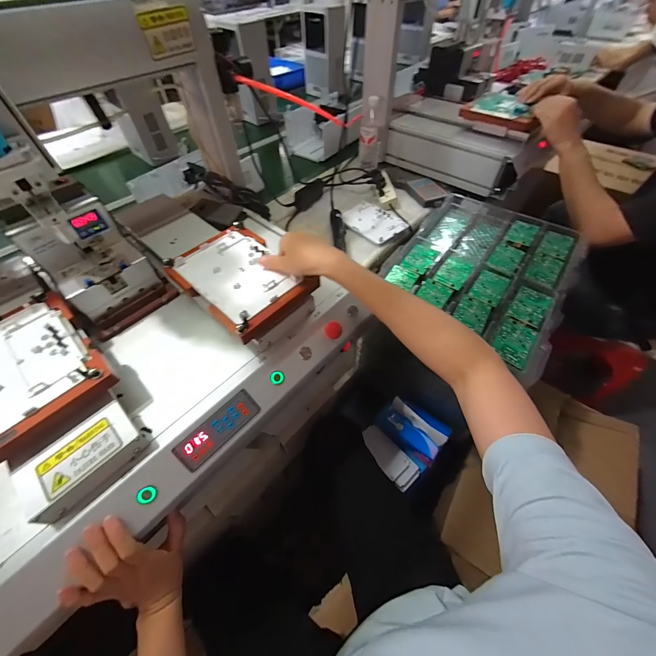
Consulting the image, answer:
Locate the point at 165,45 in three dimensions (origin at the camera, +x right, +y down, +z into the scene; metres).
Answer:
(-0.247, -0.428, 0.441)

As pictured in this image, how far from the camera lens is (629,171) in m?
1.14

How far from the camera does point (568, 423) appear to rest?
2.771 ft

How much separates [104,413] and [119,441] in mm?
48

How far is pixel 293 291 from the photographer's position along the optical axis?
44.6cm

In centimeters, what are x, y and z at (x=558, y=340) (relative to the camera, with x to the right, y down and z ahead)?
(95.7, 5.1, 120.5)

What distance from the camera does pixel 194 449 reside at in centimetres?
38.4

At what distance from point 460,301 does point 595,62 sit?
193.2 centimetres

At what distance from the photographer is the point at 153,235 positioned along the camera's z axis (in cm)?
59.5

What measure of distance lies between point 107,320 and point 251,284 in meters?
0.24

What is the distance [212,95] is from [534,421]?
71.5 cm

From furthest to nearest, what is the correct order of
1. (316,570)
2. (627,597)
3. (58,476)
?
(316,570), (58,476), (627,597)

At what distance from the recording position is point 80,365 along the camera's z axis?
0.37 meters

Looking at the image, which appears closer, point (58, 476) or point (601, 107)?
point (58, 476)

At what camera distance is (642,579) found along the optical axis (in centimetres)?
17.1

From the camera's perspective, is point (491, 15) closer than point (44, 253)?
No

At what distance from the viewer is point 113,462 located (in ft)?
1.15

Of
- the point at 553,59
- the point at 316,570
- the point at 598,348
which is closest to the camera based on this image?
the point at 316,570

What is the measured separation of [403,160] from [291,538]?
3.838 ft

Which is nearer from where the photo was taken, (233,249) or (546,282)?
(233,249)

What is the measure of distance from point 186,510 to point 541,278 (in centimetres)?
92.1

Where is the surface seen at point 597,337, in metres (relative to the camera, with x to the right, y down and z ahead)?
(0.951, 0.034, 1.029)

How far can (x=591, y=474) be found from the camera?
2.556ft
